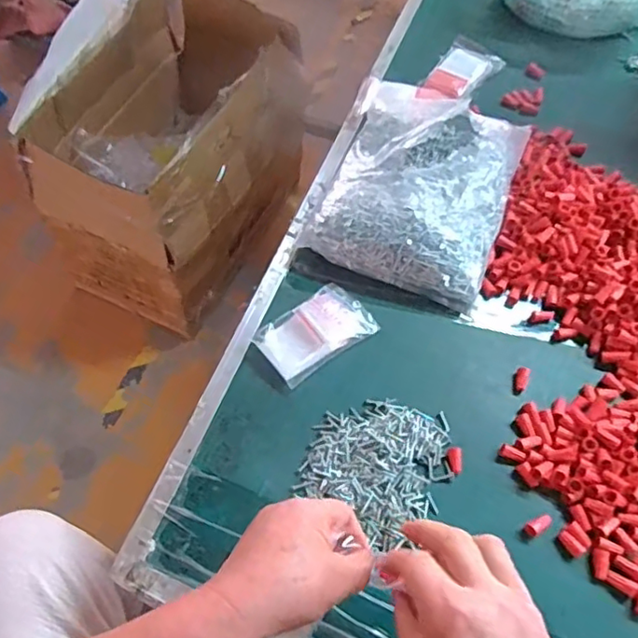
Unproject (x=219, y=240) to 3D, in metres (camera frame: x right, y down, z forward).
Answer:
(-0.236, -0.183, 1.371)

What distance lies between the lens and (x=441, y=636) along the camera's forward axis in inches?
12.19

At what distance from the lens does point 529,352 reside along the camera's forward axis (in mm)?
629

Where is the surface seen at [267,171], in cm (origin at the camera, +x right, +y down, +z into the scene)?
(-12.6, -34.6, 140.1)

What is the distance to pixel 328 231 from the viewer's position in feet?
2.170

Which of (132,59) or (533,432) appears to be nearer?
(533,432)

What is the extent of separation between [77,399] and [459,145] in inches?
41.63

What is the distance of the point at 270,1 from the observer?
6.858 ft

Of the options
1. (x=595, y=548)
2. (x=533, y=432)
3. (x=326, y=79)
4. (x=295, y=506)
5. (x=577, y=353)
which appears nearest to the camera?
(x=295, y=506)

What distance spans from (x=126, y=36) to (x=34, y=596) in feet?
4.280

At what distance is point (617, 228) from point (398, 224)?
0.250 meters

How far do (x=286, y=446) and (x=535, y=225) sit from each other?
36.9 cm

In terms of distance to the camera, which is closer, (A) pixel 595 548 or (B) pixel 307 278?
(A) pixel 595 548

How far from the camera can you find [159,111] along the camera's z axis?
1.607 metres

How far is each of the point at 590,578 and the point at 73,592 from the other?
0.459 meters

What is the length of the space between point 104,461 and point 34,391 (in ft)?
0.793

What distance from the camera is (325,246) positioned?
66.3 centimetres

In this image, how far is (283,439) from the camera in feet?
1.828

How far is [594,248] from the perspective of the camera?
665mm

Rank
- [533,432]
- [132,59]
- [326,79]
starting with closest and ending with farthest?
[533,432] → [132,59] → [326,79]

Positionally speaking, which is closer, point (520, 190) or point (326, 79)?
point (520, 190)

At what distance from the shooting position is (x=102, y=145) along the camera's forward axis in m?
1.379

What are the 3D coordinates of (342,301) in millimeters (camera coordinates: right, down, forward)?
(24, -17, 640)
